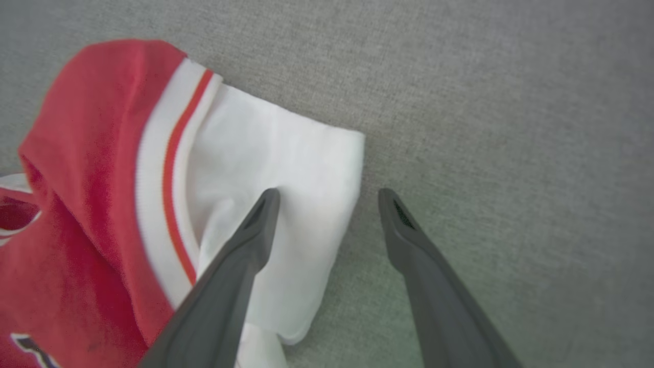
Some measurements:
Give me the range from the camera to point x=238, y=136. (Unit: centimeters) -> 11.7 cm.
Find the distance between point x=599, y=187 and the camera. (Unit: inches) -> 4.1 in.
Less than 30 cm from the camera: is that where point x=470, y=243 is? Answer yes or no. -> Yes.
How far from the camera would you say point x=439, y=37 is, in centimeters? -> 11.9 cm.
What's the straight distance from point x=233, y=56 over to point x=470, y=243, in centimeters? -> 14.6 cm.
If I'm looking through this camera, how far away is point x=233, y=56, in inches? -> 5.1 in.
